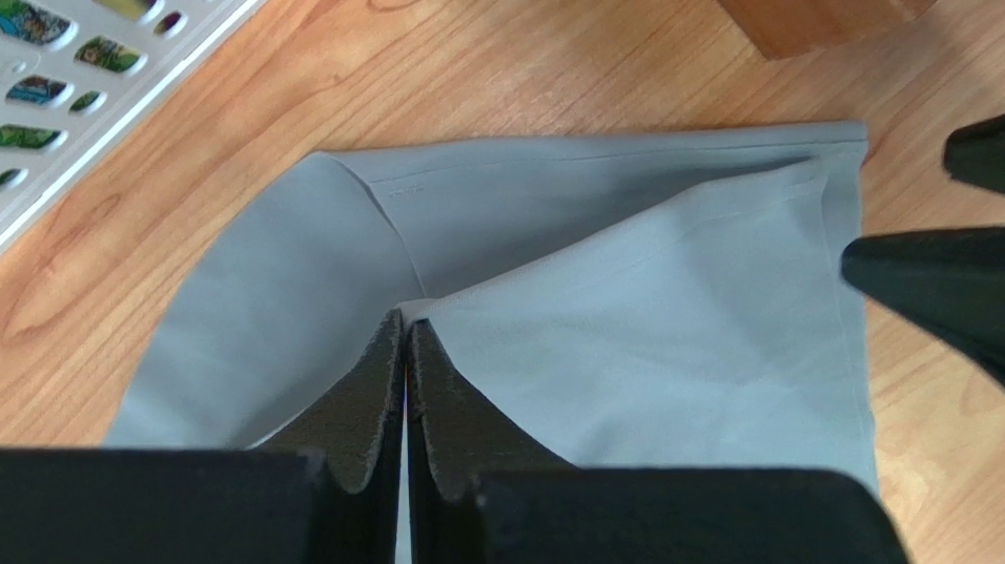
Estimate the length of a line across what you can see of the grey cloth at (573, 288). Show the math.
Real span ~ 17.3 cm
Edges: (196, 268), (861, 305)
Span in pixels = sqrt((861 - 196)**2 + (305 - 268)**2) = 666 px
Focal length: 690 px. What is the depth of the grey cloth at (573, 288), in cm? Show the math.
Distance from the camera = focal length * real span / span in pixels = 690 * 17.3 / 666 = 17.9 cm
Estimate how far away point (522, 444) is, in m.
0.081
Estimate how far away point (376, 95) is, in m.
0.171
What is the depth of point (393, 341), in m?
0.126
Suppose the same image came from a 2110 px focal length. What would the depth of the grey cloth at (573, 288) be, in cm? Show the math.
Distance from the camera = focal length * real span / span in pixels = 2110 * 17.3 / 666 = 54.8 cm
